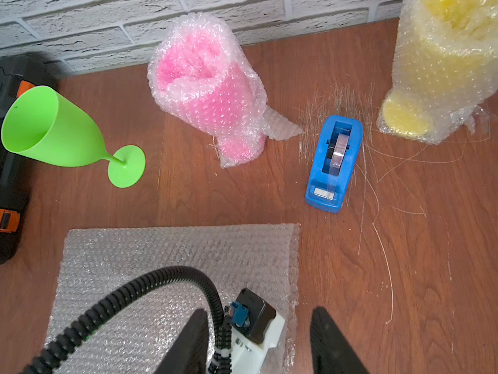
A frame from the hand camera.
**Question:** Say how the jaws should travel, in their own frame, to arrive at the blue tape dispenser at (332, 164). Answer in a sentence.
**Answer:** You'd move 91 mm to the right, 46 mm down and 246 mm forward.

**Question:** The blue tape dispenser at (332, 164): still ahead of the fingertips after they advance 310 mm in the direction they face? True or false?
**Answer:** False.

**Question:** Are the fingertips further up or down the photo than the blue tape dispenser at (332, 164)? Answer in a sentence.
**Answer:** The fingertips are further down in the photo.

